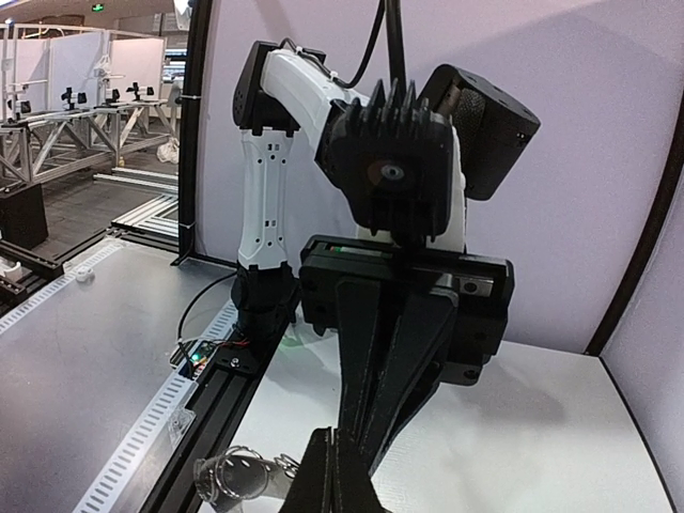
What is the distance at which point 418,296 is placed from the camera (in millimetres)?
143

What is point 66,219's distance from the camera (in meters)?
2.355

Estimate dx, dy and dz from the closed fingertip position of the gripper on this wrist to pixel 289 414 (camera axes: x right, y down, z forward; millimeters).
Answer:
(-61, 167, 385)

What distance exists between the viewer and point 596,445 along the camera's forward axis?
17.93 inches

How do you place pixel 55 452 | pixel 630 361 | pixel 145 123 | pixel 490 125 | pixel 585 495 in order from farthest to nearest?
pixel 145 123
pixel 630 361
pixel 585 495
pixel 55 452
pixel 490 125

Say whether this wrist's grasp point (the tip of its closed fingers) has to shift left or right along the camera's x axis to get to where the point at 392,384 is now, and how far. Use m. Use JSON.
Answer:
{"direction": "right", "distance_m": 0.022}

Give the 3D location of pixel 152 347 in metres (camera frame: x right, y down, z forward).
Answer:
(-0.295, 0.148, 0.537)

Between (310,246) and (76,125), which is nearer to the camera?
(310,246)

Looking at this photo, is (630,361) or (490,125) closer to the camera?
(490,125)

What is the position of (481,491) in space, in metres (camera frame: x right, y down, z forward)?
(0.196, 0.308, 0.387)

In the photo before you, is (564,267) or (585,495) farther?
(564,267)

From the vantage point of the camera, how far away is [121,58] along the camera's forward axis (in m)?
3.363

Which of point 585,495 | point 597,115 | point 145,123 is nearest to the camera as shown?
point 585,495

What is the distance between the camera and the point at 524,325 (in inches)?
29.28

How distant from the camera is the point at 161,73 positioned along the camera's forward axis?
380.0 cm

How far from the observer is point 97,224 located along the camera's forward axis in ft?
7.785

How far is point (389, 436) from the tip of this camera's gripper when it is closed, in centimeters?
4.9

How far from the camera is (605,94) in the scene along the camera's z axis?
517 millimetres

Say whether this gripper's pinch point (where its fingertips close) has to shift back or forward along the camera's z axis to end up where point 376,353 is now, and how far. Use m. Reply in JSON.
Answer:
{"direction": "forward", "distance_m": 0.048}

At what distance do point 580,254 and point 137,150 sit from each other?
465.9cm

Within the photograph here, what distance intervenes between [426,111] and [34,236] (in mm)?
2880

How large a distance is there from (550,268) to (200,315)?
0.713 metres

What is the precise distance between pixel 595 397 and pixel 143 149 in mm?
4889

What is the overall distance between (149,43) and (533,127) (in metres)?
4.792

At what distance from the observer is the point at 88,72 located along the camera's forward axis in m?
3.081

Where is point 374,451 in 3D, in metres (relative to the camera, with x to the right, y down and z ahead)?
(0.015, 0.069, 0.118)

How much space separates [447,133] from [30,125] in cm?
381.3
